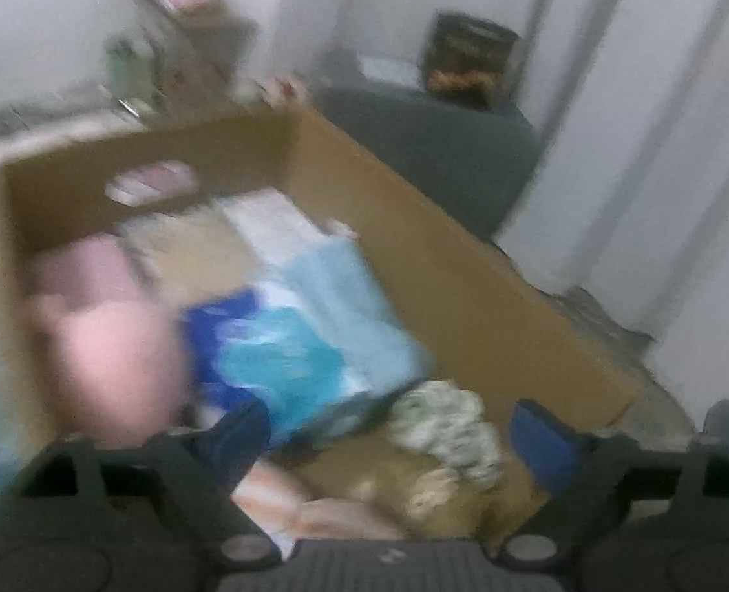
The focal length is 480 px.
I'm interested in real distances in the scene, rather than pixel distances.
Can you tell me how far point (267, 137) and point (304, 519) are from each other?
32.6 cm

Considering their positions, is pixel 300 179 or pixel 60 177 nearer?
pixel 60 177

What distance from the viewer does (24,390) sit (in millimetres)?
172

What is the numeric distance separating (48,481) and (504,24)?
4.535ft

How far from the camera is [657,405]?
102.1 centimetres

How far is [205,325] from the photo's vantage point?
1.046 feet

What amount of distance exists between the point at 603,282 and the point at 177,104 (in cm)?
152.7

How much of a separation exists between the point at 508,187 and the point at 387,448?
1.020 m

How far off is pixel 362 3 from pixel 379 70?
0.531 metres

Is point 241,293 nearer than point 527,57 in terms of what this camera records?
Yes

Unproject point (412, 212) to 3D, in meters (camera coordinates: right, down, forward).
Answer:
(0.034, -0.060, 0.340)

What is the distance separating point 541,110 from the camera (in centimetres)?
113.0

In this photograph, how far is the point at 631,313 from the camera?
1.109 m

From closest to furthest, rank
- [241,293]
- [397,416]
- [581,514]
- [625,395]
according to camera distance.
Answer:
[581,514], [625,395], [397,416], [241,293]

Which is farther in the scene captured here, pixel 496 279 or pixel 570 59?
pixel 570 59

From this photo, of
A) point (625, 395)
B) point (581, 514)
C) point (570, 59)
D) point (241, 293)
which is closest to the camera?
point (581, 514)

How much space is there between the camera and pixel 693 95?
79.5 centimetres

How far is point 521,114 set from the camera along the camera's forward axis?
115.6 centimetres

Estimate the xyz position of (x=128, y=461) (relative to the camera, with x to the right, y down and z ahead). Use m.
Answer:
(-0.046, 0.032, 0.082)

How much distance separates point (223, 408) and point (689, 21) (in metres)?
1.081

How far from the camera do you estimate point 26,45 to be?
1290 millimetres

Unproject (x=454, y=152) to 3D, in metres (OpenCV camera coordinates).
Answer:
(0.209, -0.337, 1.086)

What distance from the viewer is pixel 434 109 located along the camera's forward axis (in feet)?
3.309
